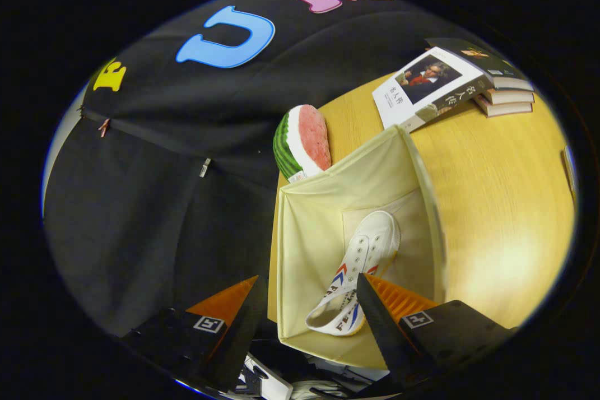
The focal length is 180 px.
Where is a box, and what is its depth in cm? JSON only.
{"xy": [307, 221], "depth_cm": 30.3}
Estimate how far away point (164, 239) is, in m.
0.647
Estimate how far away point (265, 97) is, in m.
0.596
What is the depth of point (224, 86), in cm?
50.9
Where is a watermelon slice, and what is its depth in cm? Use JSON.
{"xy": [302, 141], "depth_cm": 40.3}
